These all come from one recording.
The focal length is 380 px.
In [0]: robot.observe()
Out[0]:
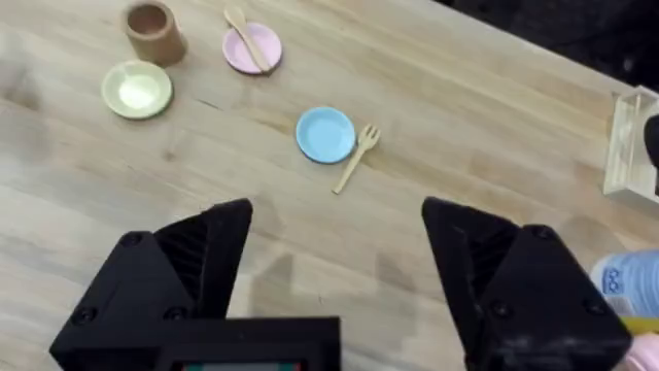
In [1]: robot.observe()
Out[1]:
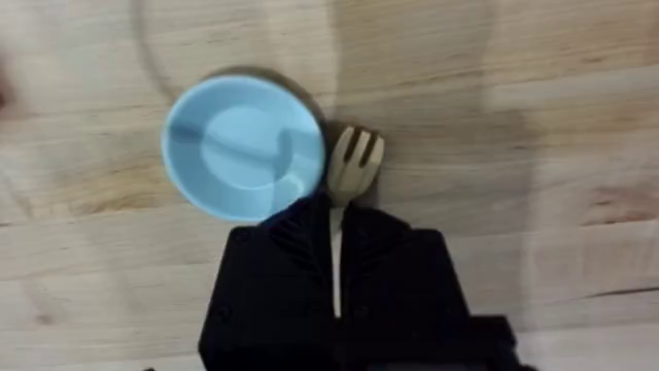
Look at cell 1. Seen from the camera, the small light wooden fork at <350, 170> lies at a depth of 20.1 cm.
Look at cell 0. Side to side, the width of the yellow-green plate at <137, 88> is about 8.3 cm.
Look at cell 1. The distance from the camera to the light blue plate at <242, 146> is 19.1 cm.
